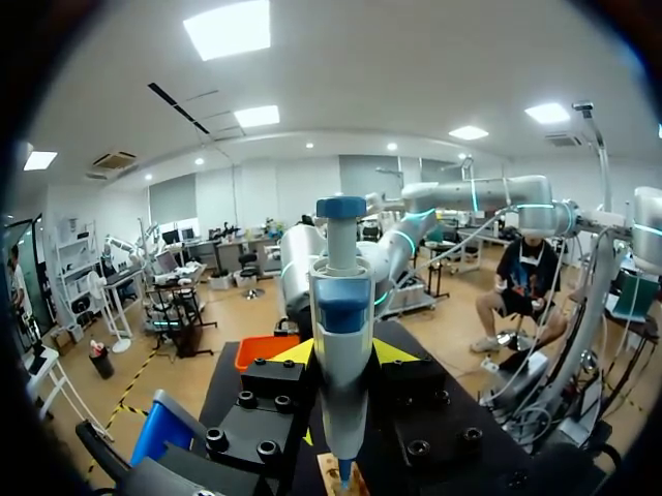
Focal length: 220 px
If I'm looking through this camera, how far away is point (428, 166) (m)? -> That's 5.75 m.
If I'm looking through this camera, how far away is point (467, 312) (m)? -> That's 2.21 m.
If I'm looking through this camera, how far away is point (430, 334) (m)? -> That's 1.92 m.
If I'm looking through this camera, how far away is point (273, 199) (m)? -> That's 4.91 m.
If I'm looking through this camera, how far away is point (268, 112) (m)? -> That's 2.34 m.
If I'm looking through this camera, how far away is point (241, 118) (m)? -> That's 2.32 m.
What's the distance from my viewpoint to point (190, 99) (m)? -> 1.49 m.
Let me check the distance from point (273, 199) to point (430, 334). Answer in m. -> Around 4.43 m, point to point.
